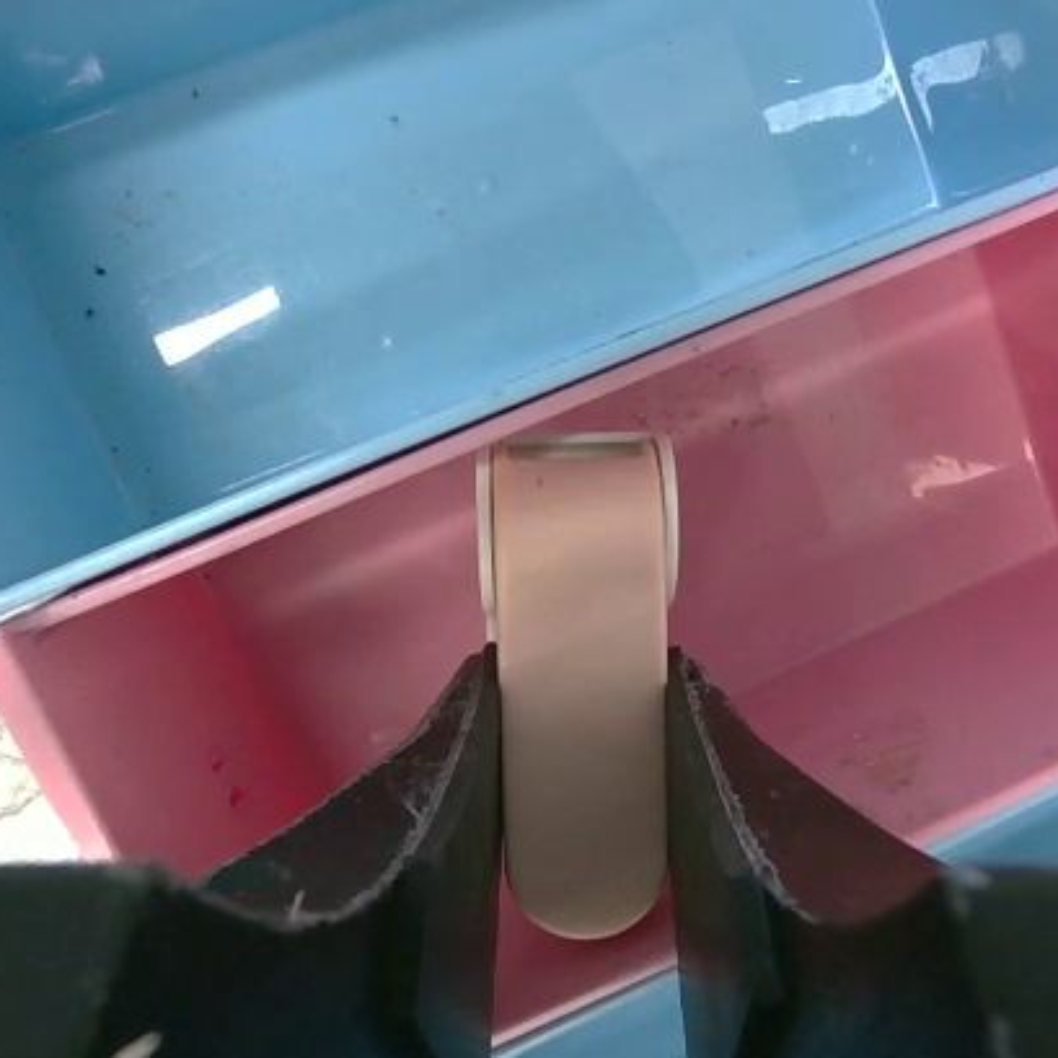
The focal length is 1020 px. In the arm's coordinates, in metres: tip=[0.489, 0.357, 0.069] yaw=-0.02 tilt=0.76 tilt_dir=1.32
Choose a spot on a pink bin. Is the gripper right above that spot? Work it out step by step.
Pink bin: pixel (1015, 510)
Going straight down, the gripper lands at: (587, 681)
Offset right in the image ≈ 0.097 m
Offset up in the image ≈ 0.019 m
Image right, in the arm's axes = (cos(yaw), sin(yaw)) = (cos(-0.02), sin(-0.02)) = (1.000, -0.020)
Image up, in the arm's axes = (-sin(yaw), cos(yaw)) = (0.020, 1.000)
Move = offset right · image right + offset up · image up = 0.097 · (1.000, -0.020) + 0.019 · (0.020, 1.000) = (0.097, 0.017) m
New position = tip + move = (0.489, 0.357) + (0.097, 0.017) = (0.586, 0.374) m
Distance to move = √(0.097² + 0.017²) = 0.098 m
Lined up (within 0.02 m)? 0.098 ≥ 0.02, so no
